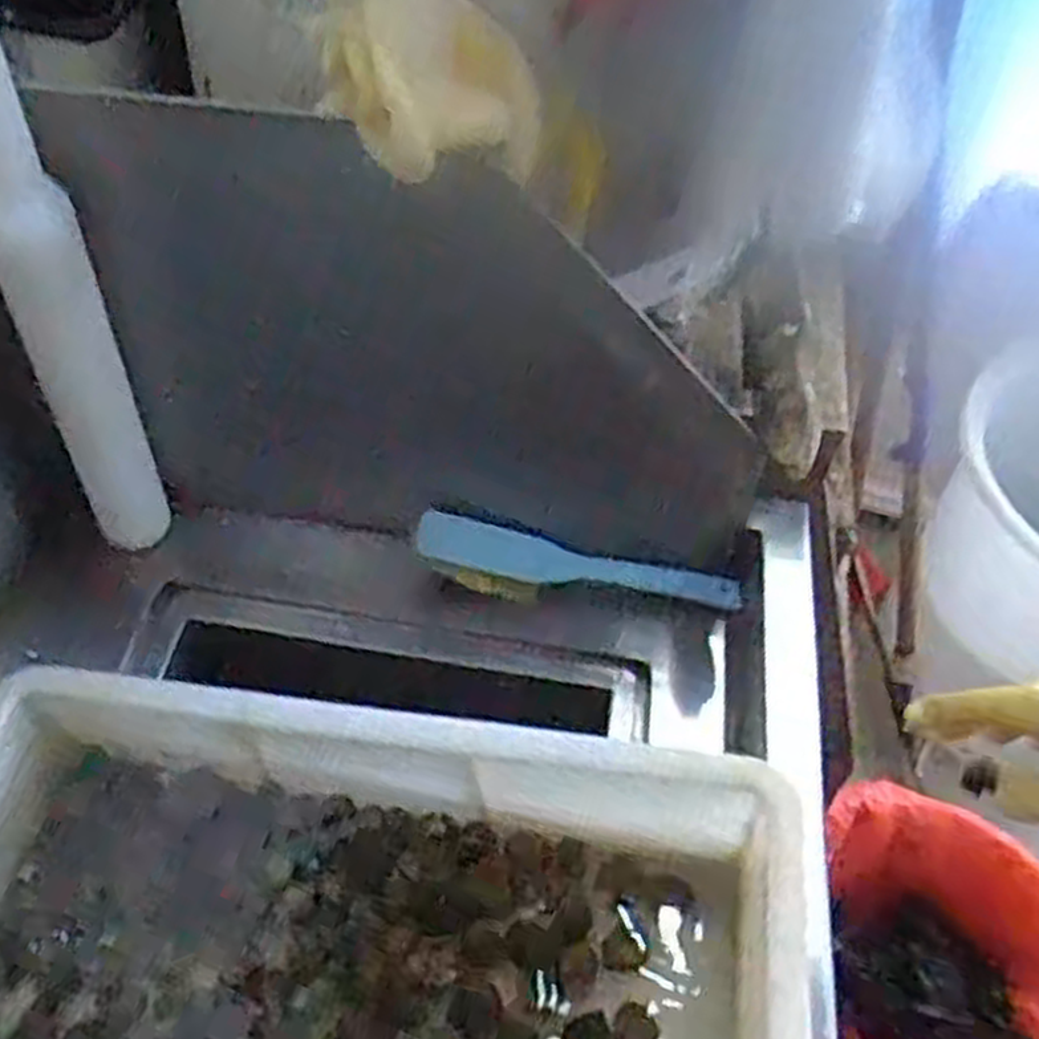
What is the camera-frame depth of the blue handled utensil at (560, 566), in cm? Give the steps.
Edges: (413, 539), (731, 614)
Actual size across the view ≈ 22.7 cm
Apparent size = √((731 - 413)² + (614 - 539)²) = 327 px
Focal length ≈ 1020 px
Distance from the camera = focal length × actual size / apparent size = 1020 × 22.7 / 327 = 70.8 cm
